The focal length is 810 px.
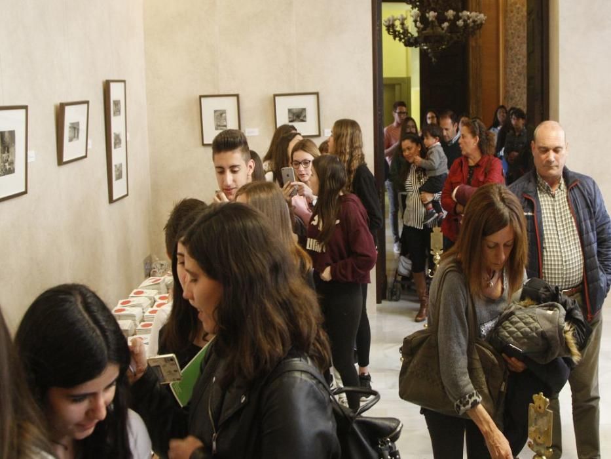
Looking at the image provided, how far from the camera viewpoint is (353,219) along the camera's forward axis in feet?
18.3

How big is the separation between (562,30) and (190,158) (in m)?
4.44

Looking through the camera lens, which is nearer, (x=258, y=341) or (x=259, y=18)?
(x=258, y=341)

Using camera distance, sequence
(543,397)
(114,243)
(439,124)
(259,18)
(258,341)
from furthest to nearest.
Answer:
(439,124) → (259,18) → (114,243) → (543,397) → (258,341)

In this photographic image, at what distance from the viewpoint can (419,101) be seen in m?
22.5

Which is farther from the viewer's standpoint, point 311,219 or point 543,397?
point 311,219

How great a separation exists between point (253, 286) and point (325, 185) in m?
3.34

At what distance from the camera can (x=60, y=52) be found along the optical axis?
5.87 m

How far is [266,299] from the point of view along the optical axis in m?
2.27

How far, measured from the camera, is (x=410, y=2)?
1427 centimetres

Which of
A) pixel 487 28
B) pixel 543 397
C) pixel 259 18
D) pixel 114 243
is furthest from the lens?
pixel 487 28

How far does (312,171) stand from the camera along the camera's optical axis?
223 inches

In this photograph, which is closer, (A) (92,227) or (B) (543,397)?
(B) (543,397)

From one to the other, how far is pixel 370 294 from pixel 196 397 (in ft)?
22.8

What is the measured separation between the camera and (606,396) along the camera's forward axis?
6.54 metres

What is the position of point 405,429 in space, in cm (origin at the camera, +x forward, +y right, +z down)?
(601, 74, 148)

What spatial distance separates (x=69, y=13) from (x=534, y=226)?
3.76 m

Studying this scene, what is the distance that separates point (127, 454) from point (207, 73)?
7.40 metres

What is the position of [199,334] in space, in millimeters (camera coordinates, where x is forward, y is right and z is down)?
(3059, -399, 393)

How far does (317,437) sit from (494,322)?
1605 millimetres

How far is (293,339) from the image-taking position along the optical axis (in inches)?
90.2

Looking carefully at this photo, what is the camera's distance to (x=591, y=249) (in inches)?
183

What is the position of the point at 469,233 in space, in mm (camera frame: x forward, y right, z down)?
(3477, 701, 18)
